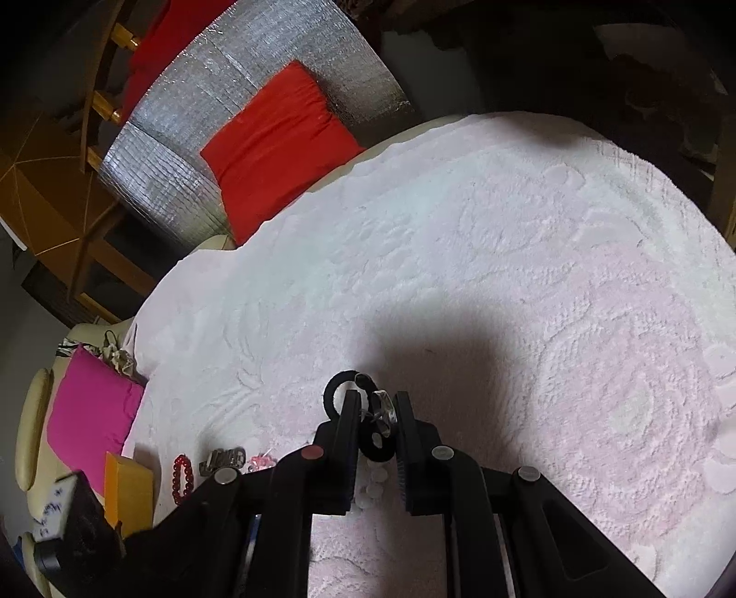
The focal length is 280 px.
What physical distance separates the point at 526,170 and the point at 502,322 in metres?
0.158

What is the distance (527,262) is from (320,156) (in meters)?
0.577

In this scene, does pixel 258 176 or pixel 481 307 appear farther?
pixel 258 176

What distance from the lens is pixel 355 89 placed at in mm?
597

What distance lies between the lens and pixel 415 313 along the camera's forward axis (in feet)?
0.618

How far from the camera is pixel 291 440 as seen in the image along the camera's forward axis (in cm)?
18.9

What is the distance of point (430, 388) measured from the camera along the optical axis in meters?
0.157

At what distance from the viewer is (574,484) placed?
8.9cm

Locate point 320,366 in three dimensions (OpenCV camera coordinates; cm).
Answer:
(-3.9, 3.2, 21.1)

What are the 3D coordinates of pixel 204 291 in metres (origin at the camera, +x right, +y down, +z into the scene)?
(-0.346, -0.068, 0.507)

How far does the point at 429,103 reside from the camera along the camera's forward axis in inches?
25.09

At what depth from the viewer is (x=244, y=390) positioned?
0.248 metres

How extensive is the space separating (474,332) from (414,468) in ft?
0.344

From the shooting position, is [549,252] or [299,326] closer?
[549,252]

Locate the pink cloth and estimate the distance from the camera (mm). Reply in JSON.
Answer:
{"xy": [529, 256], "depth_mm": 160}

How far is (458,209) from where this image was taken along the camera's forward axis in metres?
0.218

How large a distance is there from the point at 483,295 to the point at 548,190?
114mm

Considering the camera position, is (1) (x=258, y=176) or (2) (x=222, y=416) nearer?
(2) (x=222, y=416)
